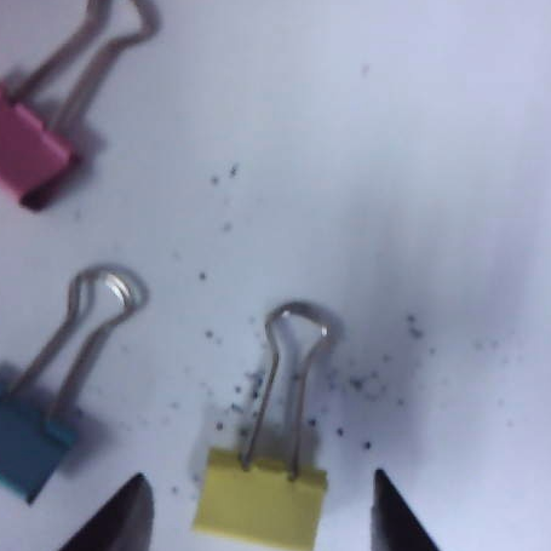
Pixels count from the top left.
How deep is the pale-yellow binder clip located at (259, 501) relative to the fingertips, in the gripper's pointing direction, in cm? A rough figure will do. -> 1
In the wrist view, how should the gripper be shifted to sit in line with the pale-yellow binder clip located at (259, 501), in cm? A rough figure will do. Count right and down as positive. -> [0, 2]
